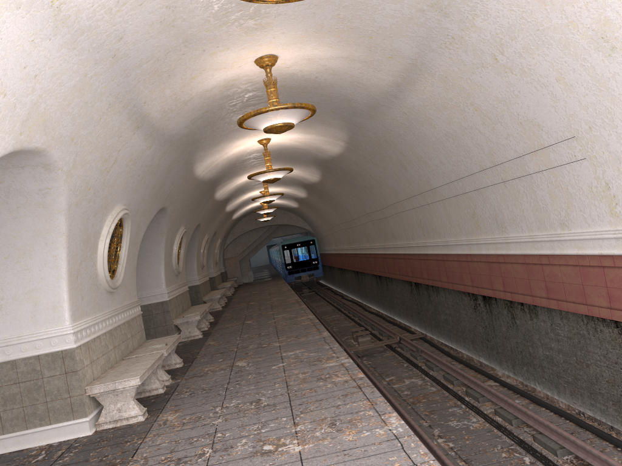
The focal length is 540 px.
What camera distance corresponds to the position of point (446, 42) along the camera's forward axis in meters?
5.61

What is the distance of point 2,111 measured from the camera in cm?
382

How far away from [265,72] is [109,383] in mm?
4133

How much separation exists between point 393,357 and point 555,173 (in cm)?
680

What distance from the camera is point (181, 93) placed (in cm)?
669

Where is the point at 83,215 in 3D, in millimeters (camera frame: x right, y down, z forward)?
(-2634, -200, 6237)

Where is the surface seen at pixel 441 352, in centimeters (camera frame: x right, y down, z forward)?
(262, 240, 1084)

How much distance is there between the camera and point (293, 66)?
7194mm

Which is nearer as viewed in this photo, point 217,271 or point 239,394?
point 239,394

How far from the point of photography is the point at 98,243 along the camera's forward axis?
276 inches

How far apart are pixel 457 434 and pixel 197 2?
231 inches

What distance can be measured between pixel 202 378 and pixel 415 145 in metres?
4.95

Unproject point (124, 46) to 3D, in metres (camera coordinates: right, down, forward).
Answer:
(-1.63, -1.64, 4.72)

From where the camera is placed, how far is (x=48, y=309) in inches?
234

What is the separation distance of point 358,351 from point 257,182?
25.1ft

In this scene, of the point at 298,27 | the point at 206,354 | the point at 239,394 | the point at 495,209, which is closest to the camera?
the point at 298,27

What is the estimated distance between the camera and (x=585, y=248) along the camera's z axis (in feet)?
18.7

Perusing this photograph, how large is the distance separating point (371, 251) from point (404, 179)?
6286 mm

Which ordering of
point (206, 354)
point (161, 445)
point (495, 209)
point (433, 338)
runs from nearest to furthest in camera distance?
point (161, 445) → point (495, 209) → point (206, 354) → point (433, 338)

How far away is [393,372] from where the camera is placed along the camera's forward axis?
10.5 meters

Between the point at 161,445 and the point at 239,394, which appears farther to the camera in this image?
the point at 239,394

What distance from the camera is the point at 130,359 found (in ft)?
24.5

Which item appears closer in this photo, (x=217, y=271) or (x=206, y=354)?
(x=206, y=354)
